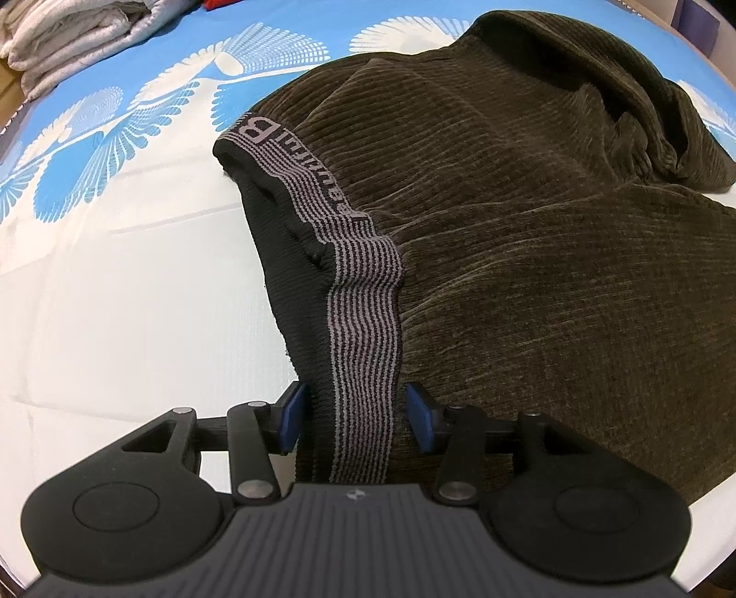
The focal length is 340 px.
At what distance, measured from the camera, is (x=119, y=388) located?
0.185m

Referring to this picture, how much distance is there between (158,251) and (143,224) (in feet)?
0.127

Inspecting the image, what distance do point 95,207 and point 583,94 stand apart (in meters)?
0.502

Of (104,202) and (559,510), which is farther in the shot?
(104,202)

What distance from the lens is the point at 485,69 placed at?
264mm

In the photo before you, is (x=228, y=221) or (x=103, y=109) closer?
(x=228, y=221)

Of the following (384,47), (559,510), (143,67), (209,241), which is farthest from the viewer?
(143,67)

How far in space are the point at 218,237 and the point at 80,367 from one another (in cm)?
14.9

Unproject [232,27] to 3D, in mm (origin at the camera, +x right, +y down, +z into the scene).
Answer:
(-206, -458, 391)

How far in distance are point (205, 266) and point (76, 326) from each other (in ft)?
0.428

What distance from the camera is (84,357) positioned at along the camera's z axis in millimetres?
195

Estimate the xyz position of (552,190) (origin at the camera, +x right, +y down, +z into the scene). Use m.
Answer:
(0.130, -0.078, 0.192)

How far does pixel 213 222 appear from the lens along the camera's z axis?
0.229 m

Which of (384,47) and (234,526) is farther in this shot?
(384,47)

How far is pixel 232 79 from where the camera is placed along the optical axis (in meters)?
0.310

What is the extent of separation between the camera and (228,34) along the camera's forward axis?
14.89 inches

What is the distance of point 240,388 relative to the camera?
0.600 ft

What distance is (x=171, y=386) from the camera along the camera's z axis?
18.5 centimetres

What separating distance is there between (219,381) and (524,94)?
344 mm

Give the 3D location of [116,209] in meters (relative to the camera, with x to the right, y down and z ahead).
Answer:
(-0.221, -0.089, 0.246)

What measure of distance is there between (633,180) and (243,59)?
44.4cm

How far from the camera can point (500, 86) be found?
251 mm

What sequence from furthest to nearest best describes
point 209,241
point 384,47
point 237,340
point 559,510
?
point 384,47
point 209,241
point 237,340
point 559,510
